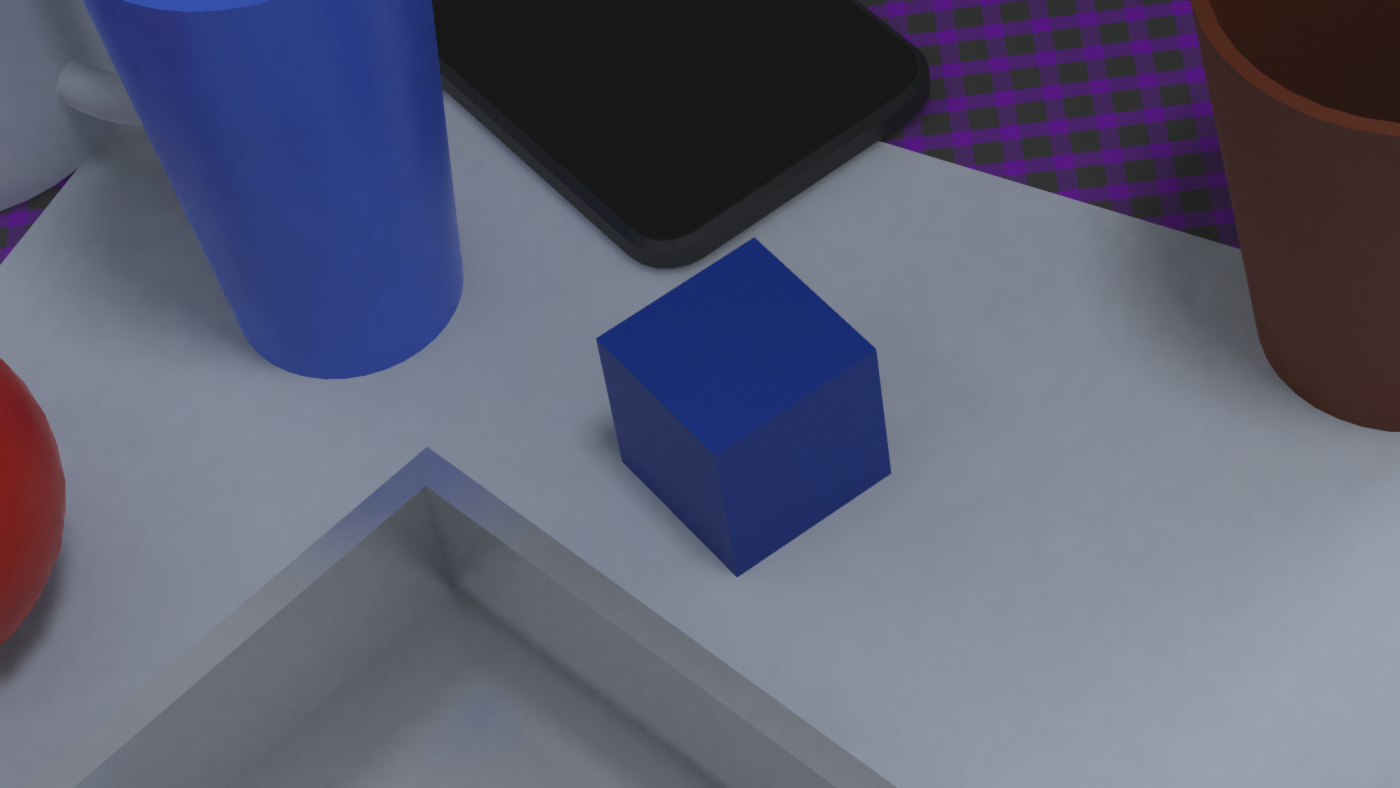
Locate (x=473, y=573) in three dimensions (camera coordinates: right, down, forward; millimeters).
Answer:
(-41, 33, 657)

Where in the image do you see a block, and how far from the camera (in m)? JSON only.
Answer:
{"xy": [746, 405], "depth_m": 0.646}

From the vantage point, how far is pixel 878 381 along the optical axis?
65.7 cm

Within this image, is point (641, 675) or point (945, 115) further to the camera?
point (945, 115)

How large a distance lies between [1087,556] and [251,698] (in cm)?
15.3

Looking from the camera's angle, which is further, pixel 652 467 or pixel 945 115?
pixel 945 115

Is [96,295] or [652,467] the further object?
[96,295]

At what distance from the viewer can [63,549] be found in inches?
27.16

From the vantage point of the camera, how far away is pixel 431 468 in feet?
2.128

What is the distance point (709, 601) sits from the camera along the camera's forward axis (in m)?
0.665

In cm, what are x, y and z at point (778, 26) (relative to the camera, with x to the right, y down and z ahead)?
(1.6, -7.6, 74.5)

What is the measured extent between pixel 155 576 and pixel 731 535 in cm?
11.2

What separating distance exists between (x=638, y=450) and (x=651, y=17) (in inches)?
4.59

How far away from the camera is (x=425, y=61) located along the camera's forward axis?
0.662 metres

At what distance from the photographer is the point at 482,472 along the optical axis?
690 mm

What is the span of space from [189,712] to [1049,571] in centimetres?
15.7

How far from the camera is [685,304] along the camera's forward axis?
2.174 feet

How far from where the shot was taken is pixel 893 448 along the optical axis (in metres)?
0.682
